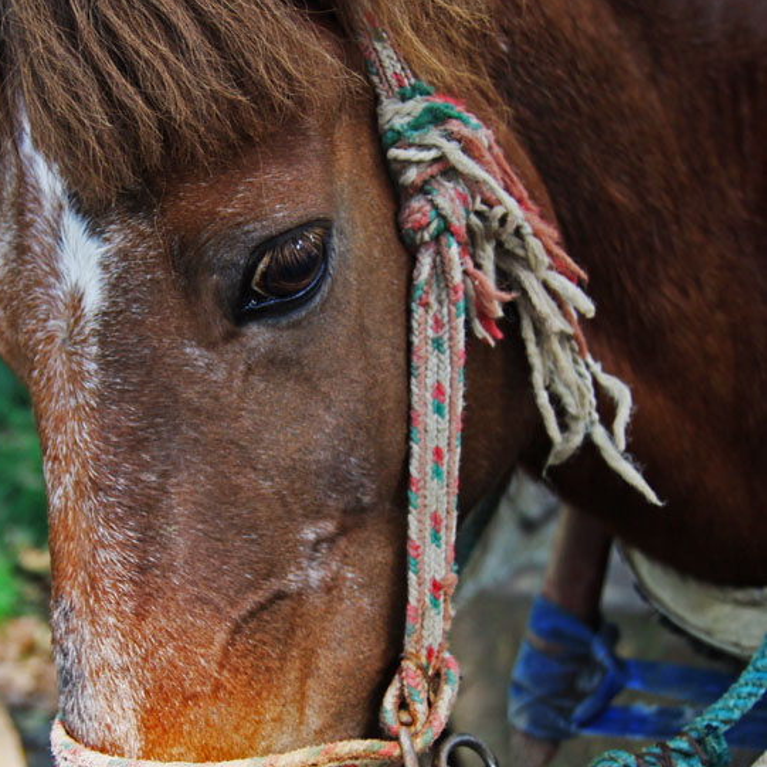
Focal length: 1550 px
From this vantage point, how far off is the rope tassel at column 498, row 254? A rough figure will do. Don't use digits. Twenty-seven inches.
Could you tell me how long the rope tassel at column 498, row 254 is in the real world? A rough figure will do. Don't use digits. Nine inches.
